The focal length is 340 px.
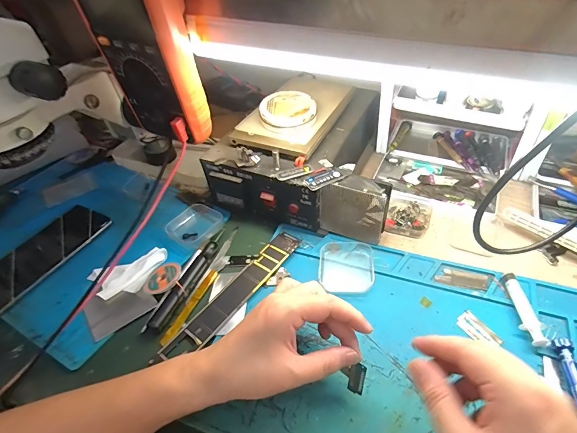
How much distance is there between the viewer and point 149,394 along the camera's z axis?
272 millimetres

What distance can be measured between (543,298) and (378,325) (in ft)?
0.595

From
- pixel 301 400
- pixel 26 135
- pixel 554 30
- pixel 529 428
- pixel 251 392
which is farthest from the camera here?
pixel 26 135

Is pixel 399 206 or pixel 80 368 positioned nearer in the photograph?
pixel 80 368

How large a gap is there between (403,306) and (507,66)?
246 millimetres

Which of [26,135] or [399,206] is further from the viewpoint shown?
[399,206]

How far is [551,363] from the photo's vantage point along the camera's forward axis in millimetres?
299

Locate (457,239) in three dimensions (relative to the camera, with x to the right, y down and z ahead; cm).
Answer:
(21.8, 2.9, 41.9)

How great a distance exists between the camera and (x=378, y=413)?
0.293 meters

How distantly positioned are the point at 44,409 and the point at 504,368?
33.4 cm

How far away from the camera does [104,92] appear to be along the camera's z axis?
41.4 centimetres

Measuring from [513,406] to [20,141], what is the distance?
44.8cm

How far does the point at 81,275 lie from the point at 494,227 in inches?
20.35

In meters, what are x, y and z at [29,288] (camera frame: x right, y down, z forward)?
(-0.298, 0.084, 0.426)

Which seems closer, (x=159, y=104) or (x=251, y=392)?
(x=251, y=392)

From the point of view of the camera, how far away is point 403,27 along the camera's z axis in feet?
0.800

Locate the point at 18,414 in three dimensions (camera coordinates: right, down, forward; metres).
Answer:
(-0.208, 0.154, 0.286)

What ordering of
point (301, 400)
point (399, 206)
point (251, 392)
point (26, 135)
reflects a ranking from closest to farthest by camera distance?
point (251, 392) → point (301, 400) → point (26, 135) → point (399, 206)

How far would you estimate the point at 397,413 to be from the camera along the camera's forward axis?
290 millimetres

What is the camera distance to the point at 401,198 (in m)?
0.467

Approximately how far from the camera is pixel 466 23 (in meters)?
0.220

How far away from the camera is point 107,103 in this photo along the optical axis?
425 millimetres

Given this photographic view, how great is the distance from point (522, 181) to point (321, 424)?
0.424 metres
